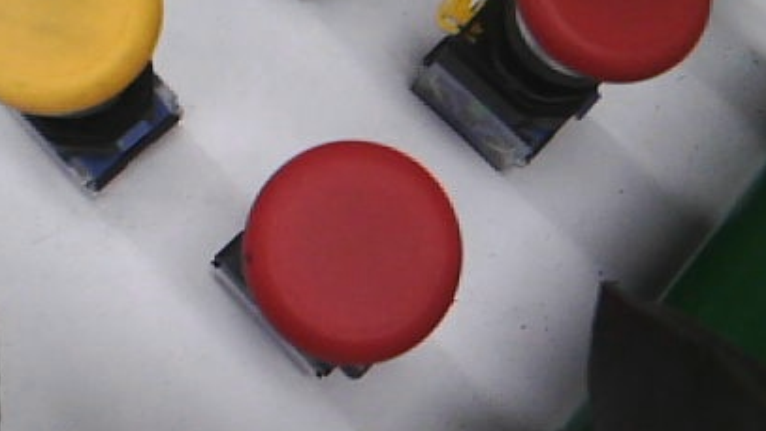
Query: Edge to edge, how wide is the red button at x=352, y=251? Roughly is fine.
Result: Around 4 centimeters
Query: Estimate the camera's range to the red button at x=352, y=251. Roughly is fine.
Result: Around 16 centimeters
